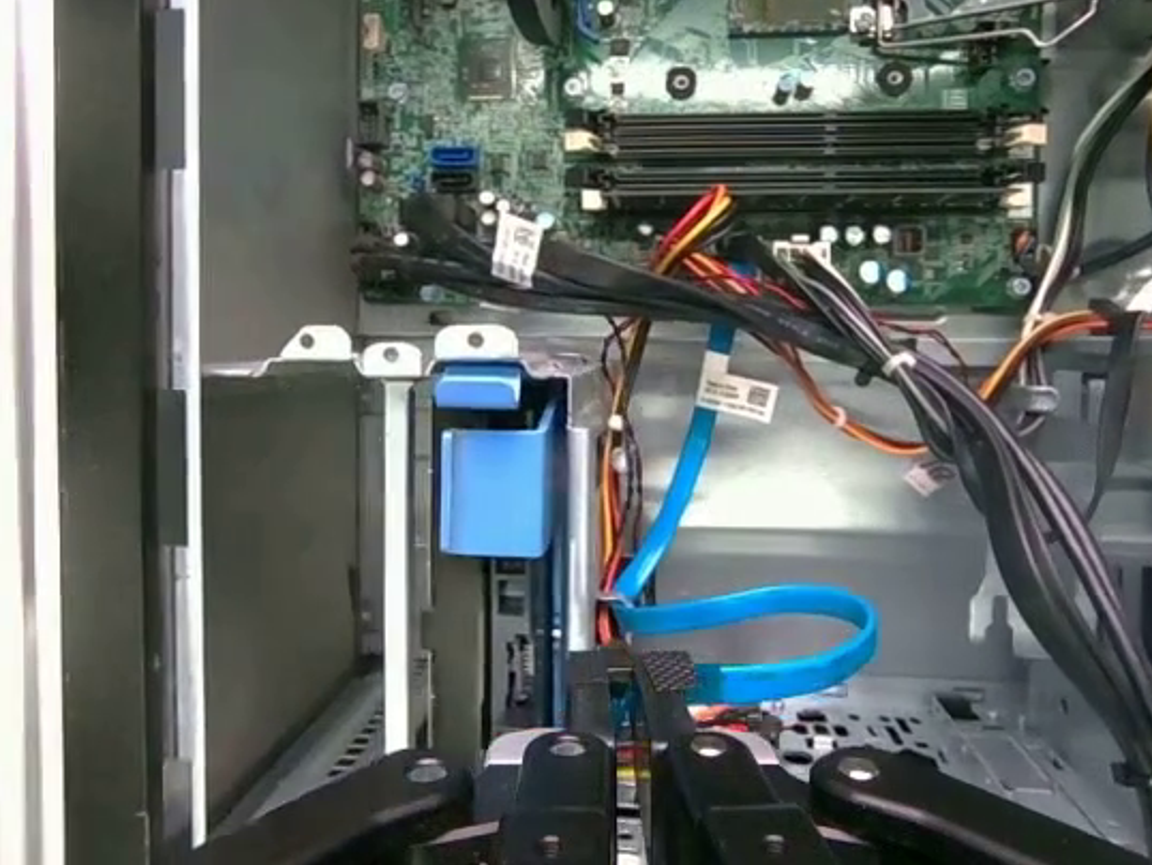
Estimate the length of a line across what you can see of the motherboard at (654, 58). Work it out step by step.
Physical span ≈ 24.1 cm
Opposite edges: (362, 43), (1042, 80)
Span in the image = √((1042 − 362)² + (80 − 43)²) = 681 px
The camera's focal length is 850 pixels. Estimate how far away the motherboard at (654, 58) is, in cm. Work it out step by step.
Depth = focal length × physical span ÷ span in the image = 850 × 24.1 ÷ 681 = 30.1 cm
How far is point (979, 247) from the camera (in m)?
0.30
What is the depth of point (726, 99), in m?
0.30
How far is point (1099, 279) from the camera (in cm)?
29.8
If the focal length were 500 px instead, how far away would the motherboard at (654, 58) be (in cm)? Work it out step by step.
Depth = focal length × physical span ÷ span in the image = 500 × 24.1 ÷ 681 = 17.7 cm
